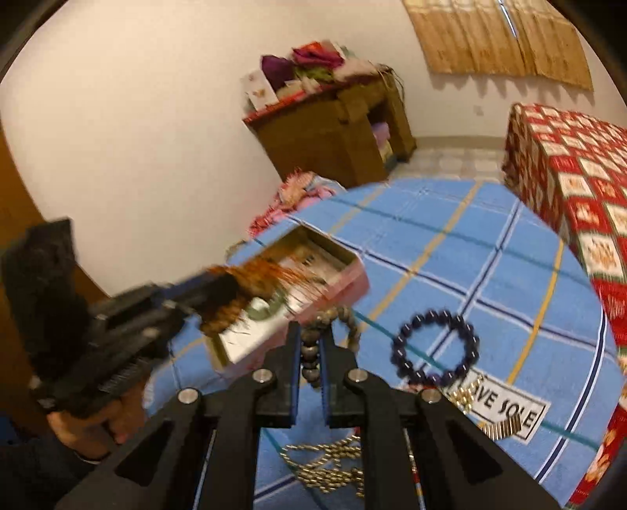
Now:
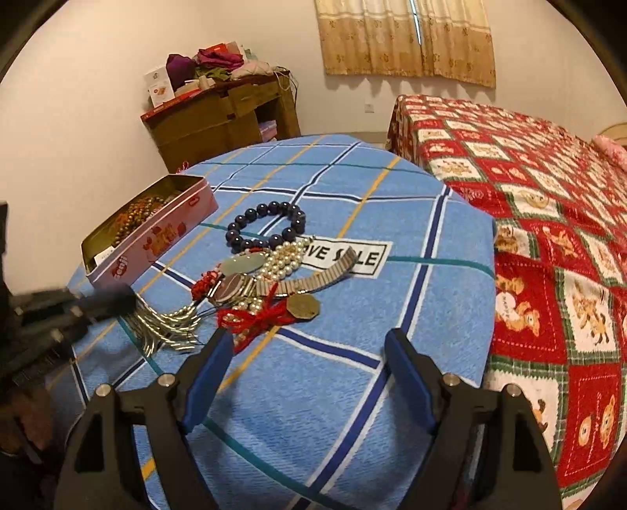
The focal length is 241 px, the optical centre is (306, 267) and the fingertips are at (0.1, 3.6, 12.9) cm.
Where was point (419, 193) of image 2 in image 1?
[583, 331]
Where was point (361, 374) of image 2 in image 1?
out of view
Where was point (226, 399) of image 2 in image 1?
out of view
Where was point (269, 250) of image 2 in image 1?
[442, 389]
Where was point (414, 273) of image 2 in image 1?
[554, 446]
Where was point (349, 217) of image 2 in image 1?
[521, 355]
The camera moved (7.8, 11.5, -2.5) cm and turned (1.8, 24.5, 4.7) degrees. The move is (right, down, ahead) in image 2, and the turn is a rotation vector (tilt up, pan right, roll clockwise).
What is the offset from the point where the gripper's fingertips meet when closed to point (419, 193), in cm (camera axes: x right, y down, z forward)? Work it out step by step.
Match in image 1: (583, 331)
Lens distortion: too large to triangulate
Depth ≈ 21.3 cm
Right of the camera ≈ 11.3 cm
Down from the camera ≈ -7.4 cm
Offset = (right, down, depth) - fingertips = (11.3, -7.4, 21.3) - (0.1, 3.6, 12.9) = (11.2, -11.0, 8.4) cm
Between the fingers? no
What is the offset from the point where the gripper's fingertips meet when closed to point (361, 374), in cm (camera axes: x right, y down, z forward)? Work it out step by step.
Match in image 1: out of view, so can't triangulate
Depth ≈ 11.4 cm
Right of the camera ≈ 2.9 cm
Down from the camera ≈ 5.5 cm
Offset = (right, down, depth) - fingertips = (2.9, 5.5, 11.4) - (0.1, 3.6, 12.9) = (2.8, 1.9, -1.5) cm
Between the fingers? maybe
